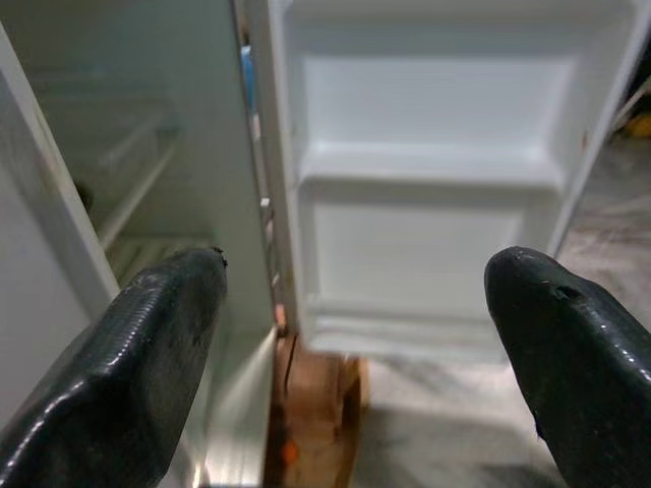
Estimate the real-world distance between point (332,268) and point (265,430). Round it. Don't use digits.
twenty-six centimetres
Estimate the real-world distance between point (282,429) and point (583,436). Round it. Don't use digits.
eighty-seven centimetres
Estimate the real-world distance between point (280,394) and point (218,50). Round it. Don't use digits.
sixty-one centimetres
